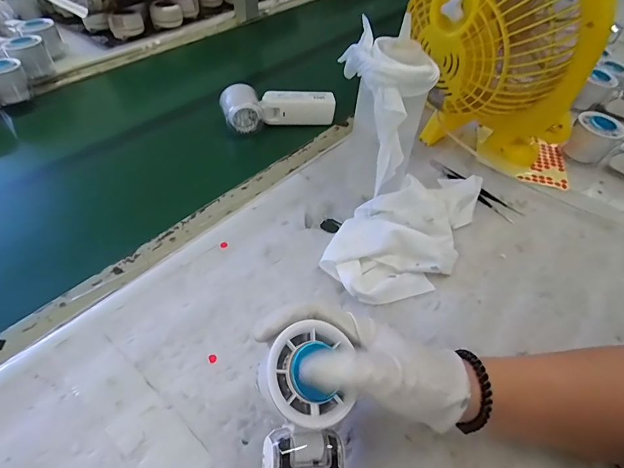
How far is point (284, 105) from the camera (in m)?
0.536
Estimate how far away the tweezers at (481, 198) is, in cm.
46.2
